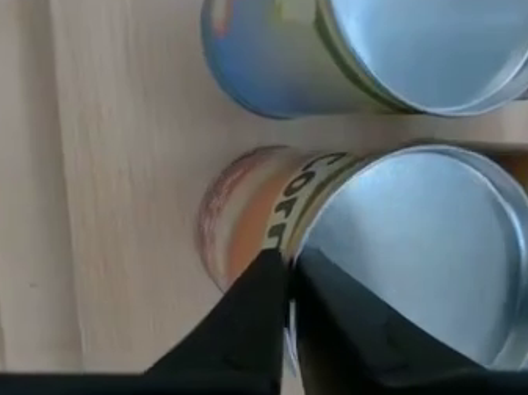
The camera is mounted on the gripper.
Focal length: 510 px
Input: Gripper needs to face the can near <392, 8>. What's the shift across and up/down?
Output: 2.2 centimeters to the right, 5.3 centimeters up.
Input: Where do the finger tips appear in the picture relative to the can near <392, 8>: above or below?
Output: Below.
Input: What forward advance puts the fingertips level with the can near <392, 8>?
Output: 1.9 centimeters.
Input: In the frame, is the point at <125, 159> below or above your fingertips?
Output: Above.
